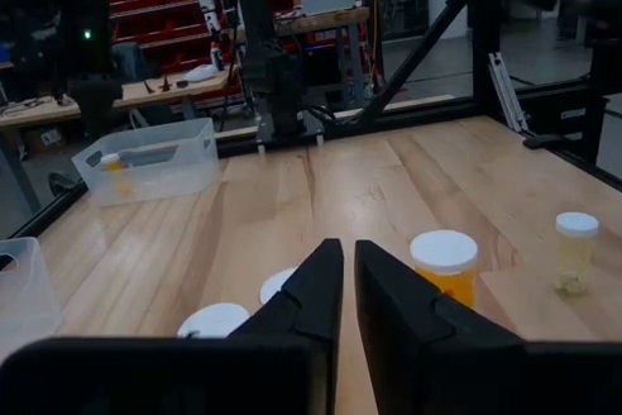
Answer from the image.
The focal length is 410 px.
the white cap @ (444, 249) to the pale yellow translucent medicine bottle @ (575, 225) dist: 10.2 centimetres
the pale yellow translucent medicine bottle @ (575, 225) depth from viewpoint: 29.7 centimetres
the white cap @ (444, 249) width across: 4.4 centimetres
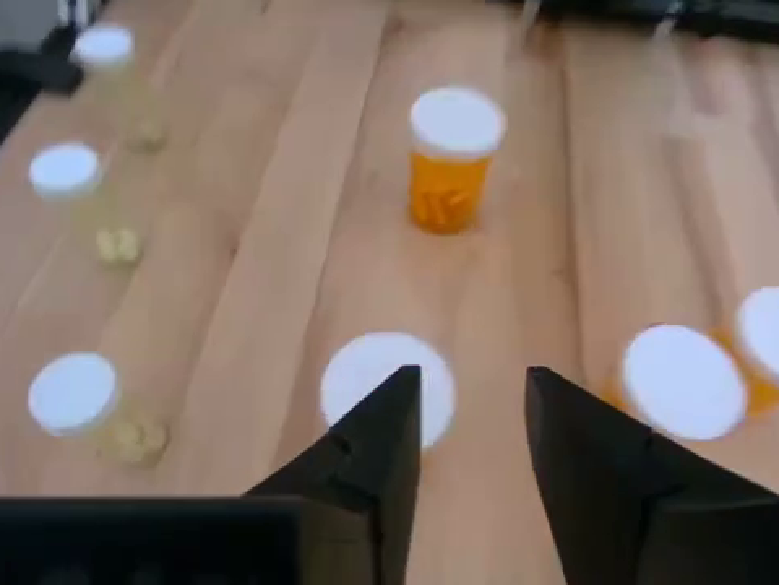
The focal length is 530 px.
the small orange bottle @ (456, 116) to the small white cap @ (680, 374) dist: 15.2 centimetres
the small white cap @ (680, 374) depth from viewpoint: 19.1 centimetres
the small orange bottle @ (456, 116) width across: 3.8 centimetres
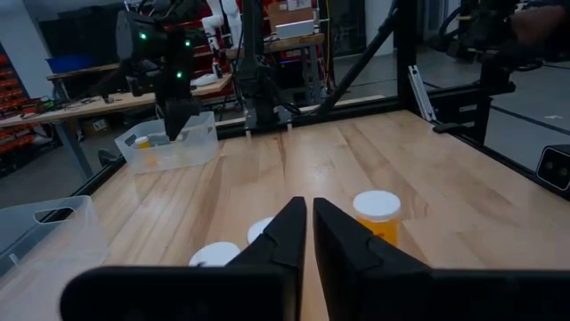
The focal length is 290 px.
the white cap @ (377, 204) depth from viewpoint: 28.7 centimetres
